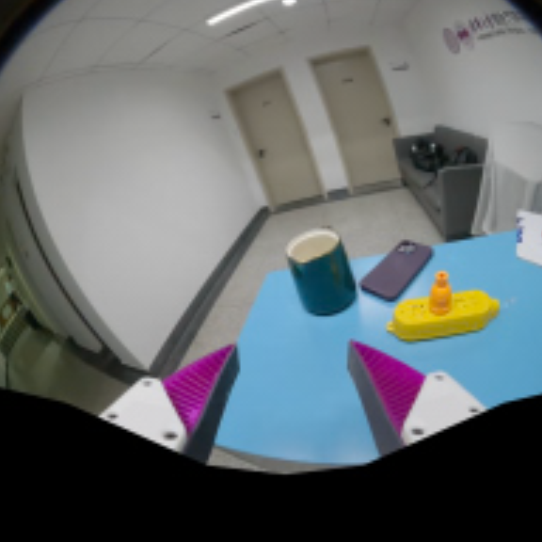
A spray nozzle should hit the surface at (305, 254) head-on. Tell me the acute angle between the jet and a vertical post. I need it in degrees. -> 3
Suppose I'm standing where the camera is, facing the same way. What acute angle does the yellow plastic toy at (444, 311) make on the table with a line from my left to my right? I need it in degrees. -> 19
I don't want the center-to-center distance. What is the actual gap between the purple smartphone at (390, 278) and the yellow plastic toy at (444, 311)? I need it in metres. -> 0.056
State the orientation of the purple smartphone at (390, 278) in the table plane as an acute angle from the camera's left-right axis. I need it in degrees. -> 33
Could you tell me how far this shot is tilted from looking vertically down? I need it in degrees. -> 60
